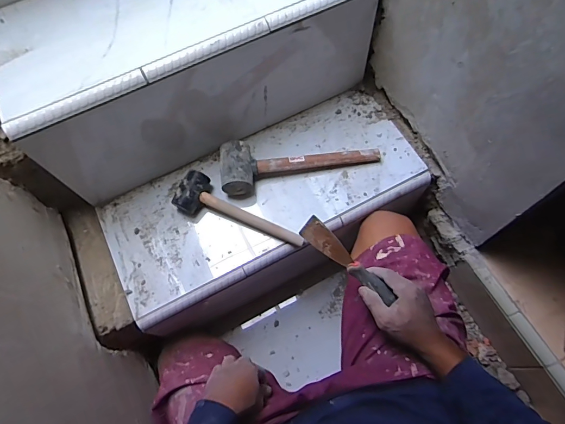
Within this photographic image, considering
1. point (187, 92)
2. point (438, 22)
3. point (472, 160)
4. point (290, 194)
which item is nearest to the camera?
point (438, 22)

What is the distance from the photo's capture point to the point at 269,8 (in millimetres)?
575

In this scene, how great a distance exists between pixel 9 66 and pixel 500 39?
680mm

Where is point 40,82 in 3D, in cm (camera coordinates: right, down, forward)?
(-34.3, -18.3, 54.2)

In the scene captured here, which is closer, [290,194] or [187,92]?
[290,194]

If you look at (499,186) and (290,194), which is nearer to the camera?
(499,186)

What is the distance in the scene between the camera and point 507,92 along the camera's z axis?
1.624ft

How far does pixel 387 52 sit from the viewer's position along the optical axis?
68.9 cm

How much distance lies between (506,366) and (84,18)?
100.4 cm

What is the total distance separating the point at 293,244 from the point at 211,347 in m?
0.254

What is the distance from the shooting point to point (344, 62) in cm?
78.5

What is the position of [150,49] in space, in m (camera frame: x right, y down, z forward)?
(-0.194, -0.240, 0.561)

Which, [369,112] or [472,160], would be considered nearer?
[472,160]

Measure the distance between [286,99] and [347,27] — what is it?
196 mm

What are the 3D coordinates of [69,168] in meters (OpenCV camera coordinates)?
(-0.411, -0.085, 0.738)

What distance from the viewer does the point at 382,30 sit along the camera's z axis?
2.194ft

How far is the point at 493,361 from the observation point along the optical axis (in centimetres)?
78.3

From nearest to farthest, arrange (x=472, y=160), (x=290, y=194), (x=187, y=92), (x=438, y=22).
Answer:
(x=438, y=22) < (x=472, y=160) < (x=290, y=194) < (x=187, y=92)

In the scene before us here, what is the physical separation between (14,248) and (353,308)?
514 mm

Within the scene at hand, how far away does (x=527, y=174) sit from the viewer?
0.530 m

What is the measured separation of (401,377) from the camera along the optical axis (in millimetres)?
539

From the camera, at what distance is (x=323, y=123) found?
30.26 inches

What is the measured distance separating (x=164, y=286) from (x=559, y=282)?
0.712m
